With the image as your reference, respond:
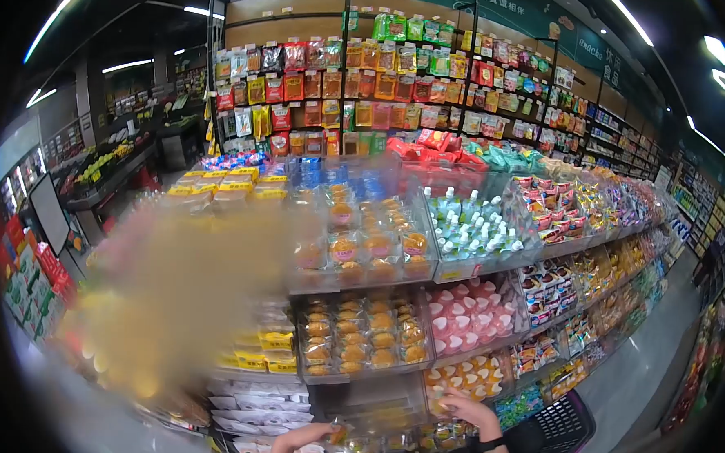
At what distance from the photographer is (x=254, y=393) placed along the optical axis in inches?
20.36

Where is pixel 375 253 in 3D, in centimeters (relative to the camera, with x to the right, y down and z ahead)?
(2.5, 5.3, 48.8)

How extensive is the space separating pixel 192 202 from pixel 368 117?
202.2 centimetres

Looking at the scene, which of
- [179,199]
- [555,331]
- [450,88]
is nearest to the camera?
[179,199]

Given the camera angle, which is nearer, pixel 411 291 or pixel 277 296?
pixel 277 296

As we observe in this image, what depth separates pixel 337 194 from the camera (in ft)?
1.911

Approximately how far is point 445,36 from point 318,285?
230.5cm

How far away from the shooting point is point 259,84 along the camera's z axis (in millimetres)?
1750

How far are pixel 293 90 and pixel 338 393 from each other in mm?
2103

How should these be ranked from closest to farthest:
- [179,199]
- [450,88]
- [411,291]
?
1. [179,199]
2. [411,291]
3. [450,88]

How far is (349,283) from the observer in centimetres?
48.3

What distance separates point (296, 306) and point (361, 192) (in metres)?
0.401

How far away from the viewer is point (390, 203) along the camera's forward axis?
2.089 ft

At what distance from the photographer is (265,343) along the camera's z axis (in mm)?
469

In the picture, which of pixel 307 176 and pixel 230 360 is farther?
pixel 307 176

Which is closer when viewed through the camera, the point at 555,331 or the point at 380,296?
the point at 380,296

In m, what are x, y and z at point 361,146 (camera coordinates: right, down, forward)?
(-0.011, -0.758, 2.322)

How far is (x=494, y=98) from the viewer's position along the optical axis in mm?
2057

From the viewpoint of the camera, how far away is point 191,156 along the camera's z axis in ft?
9.742

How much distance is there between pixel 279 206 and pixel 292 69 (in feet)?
5.825

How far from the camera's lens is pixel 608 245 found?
865mm

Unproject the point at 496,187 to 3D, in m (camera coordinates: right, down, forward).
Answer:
(0.436, -0.125, 0.732)

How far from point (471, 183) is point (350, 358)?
1.952ft
